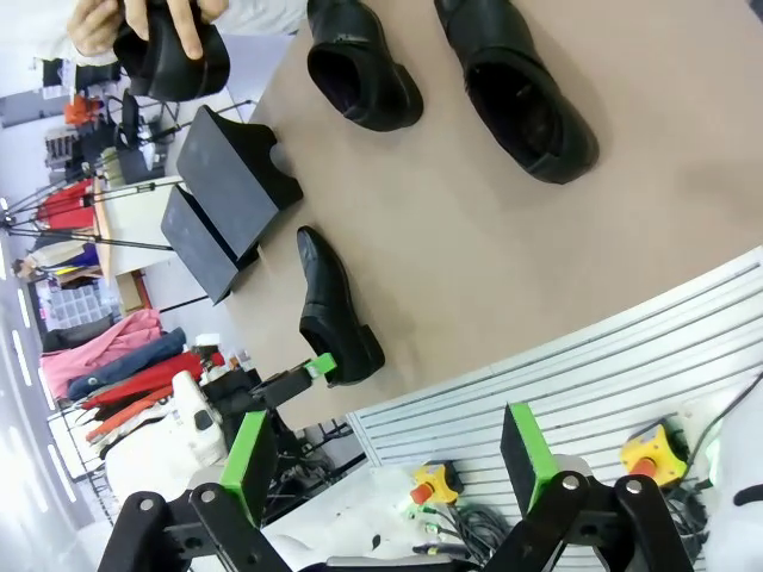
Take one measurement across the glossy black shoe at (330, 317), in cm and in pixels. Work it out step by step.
Real size ≈ 24.7 cm
Edges: (298, 247), (359, 380)
Size in pixels = √((359 − 298)² + (380 − 247)²) = 146 px
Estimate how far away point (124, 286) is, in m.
5.62
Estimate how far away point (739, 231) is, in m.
0.28
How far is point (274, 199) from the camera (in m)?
0.69
